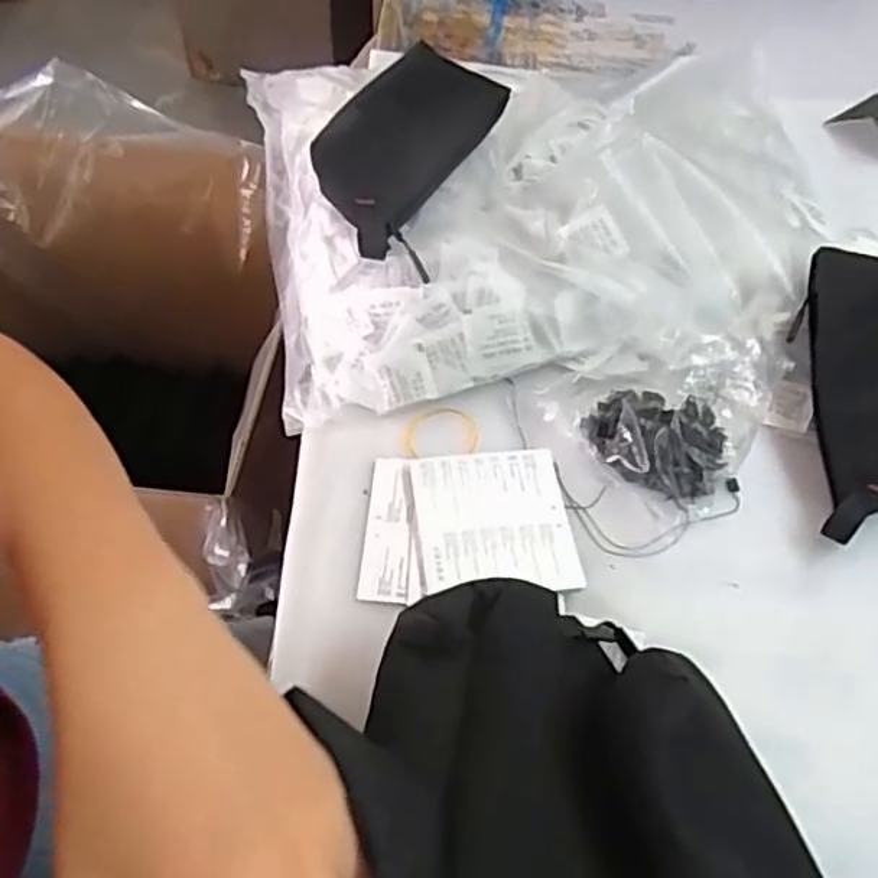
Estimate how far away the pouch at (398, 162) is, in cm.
58.3
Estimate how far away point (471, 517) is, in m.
0.491
